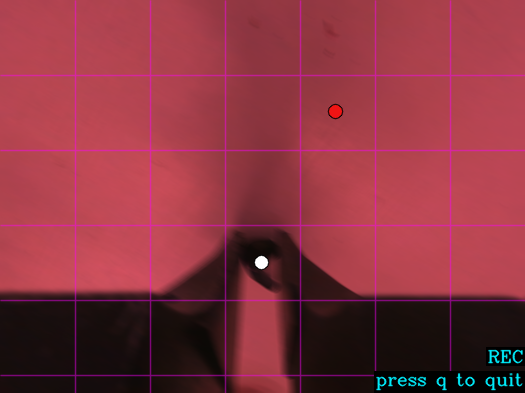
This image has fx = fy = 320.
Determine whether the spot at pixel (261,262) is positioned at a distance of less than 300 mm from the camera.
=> yes
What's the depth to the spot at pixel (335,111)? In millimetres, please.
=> about 129 mm
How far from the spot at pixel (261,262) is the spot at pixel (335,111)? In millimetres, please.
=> about 74 mm
